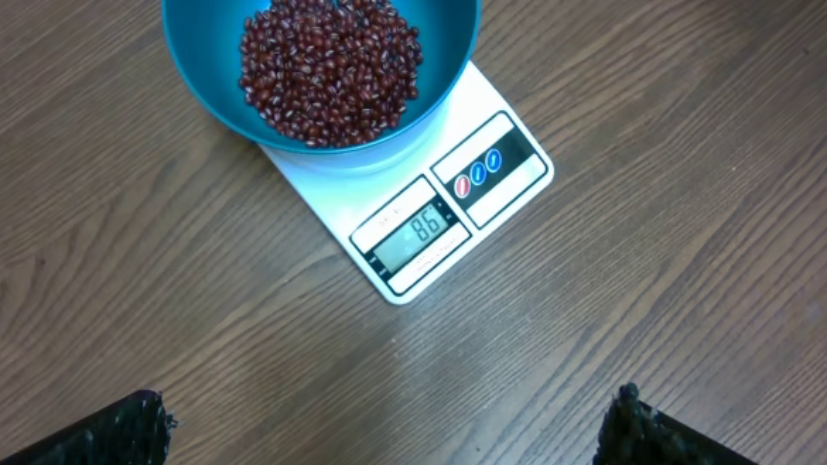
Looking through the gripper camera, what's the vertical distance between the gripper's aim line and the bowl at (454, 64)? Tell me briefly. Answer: Go 5.5 centimetres up.
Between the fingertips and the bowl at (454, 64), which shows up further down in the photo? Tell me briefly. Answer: The fingertips are further down in the photo.
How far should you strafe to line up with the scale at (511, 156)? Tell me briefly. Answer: 8.3 centimetres to the right or so.
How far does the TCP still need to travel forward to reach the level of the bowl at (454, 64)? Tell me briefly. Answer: The bowl at (454, 64) is 20.9 centimetres ahead.
